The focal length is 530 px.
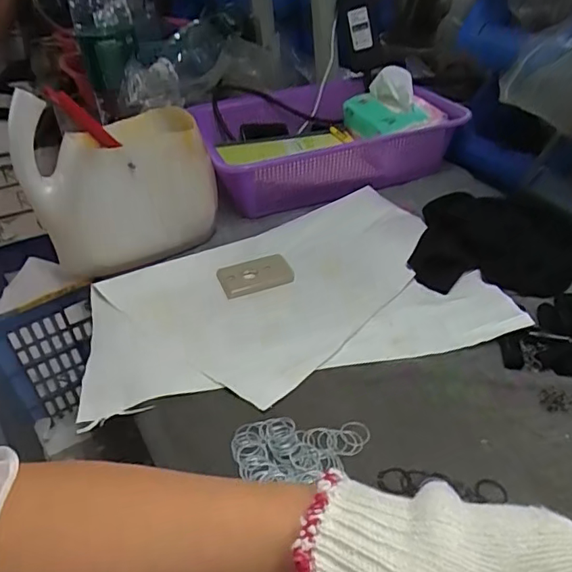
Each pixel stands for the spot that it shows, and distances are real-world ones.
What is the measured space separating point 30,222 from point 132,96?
0.84m

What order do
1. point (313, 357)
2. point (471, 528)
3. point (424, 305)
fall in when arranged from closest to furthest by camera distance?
point (471, 528)
point (313, 357)
point (424, 305)

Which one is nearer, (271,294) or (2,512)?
(2,512)

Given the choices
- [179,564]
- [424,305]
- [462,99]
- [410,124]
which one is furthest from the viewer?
[462,99]

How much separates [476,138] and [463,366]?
0.40 metres

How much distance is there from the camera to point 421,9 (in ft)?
3.37

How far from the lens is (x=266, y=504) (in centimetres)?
22.9

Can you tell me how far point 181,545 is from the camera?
0.751 ft

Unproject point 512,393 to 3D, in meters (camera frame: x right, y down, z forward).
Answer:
(0.184, 0.087, 0.426)

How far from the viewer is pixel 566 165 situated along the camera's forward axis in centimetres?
59.8

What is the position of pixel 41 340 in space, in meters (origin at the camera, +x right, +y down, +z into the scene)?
(-0.377, 0.084, 0.813)

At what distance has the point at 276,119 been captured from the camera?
816 mm

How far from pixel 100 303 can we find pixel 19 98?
214mm

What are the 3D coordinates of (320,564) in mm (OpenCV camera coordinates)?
(13, 106, 200)

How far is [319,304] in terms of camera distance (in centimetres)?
53.2

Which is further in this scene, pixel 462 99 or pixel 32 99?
pixel 462 99

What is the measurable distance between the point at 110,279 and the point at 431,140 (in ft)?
1.45

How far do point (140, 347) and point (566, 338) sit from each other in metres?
0.39

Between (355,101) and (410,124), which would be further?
(355,101)

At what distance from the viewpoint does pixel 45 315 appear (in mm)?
796

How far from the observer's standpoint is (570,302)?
1.644 feet

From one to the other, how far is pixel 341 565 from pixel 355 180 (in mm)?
562

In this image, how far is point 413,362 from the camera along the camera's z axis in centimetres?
46.2
